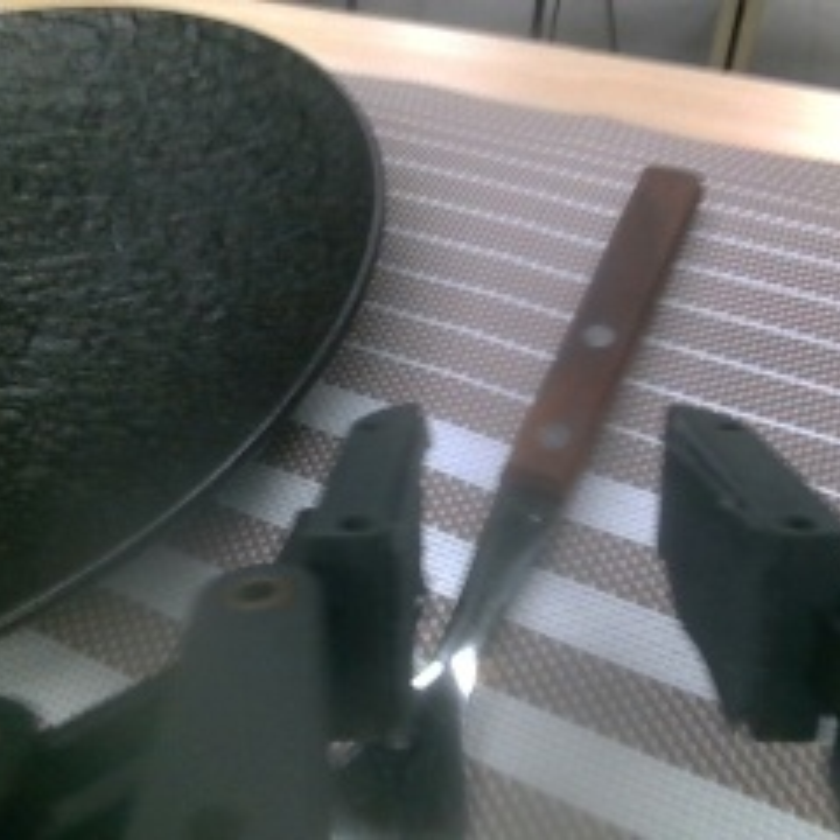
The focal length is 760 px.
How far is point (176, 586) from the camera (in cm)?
13.4
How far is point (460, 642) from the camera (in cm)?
12.5
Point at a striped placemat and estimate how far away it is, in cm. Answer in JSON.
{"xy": [827, 330], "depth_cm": 16.3}
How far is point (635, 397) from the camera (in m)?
0.155
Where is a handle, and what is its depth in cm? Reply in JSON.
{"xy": [565, 414], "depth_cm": 14.4}
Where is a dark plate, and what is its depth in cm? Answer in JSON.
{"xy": [61, 194], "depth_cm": 19.0}
